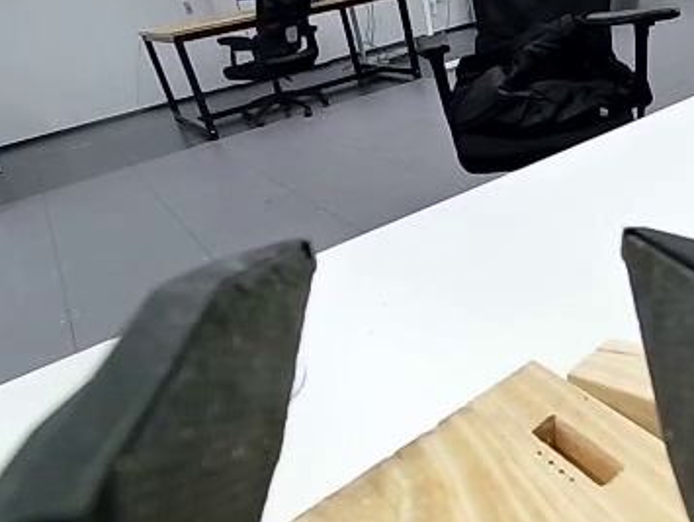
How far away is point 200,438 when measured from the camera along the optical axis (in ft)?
0.223

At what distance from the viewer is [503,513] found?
0.652ft

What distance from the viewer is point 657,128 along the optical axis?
2.023 ft

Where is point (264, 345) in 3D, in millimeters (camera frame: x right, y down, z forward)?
(-11, 11, 84)

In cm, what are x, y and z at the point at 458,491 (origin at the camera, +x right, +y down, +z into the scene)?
(4.0, 8.2, 21.2)

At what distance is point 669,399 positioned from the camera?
0.080 m

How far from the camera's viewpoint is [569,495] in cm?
19.8

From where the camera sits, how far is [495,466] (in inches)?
8.56

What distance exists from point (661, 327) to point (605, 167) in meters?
0.530

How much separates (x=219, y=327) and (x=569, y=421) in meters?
0.194

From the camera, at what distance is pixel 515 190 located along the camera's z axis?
549mm

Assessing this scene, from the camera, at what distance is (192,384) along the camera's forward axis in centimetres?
6.7

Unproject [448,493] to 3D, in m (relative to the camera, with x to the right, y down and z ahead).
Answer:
(0.037, 0.083, 0.212)

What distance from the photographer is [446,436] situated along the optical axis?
0.238m
